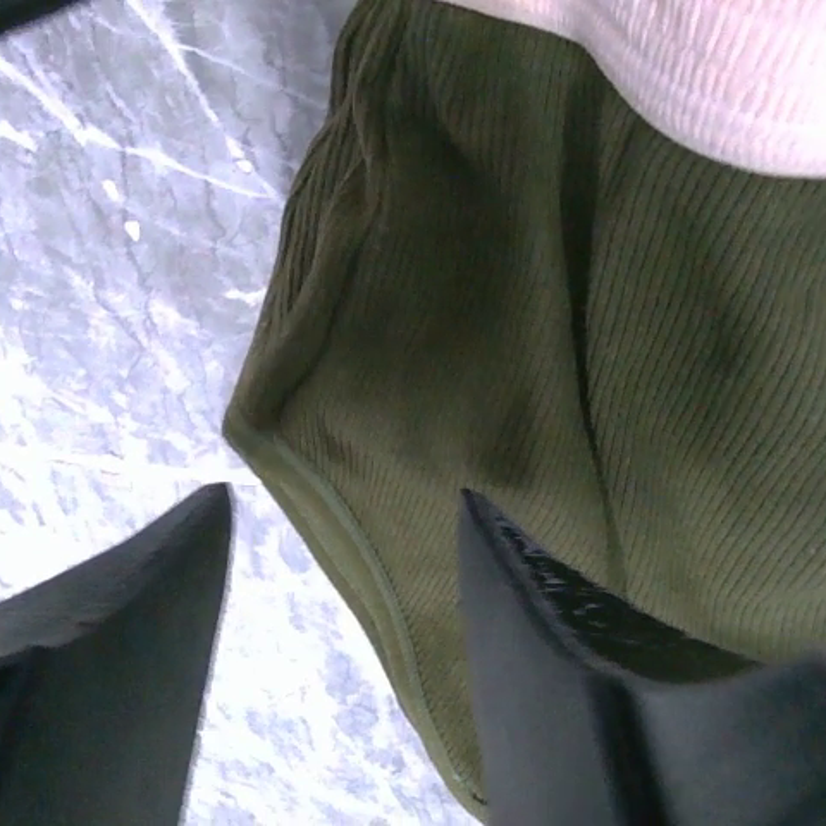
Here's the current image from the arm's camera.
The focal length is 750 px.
<question>How much more forward travel do the fingers need to be level with the green fabric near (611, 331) (inches)? Digits only.</question>
<answer>0.7</answer>
<question>Which way is the green fabric from the fingertips, left or right, and how far (inches)?</question>
<answer>1.9 to the right</answer>
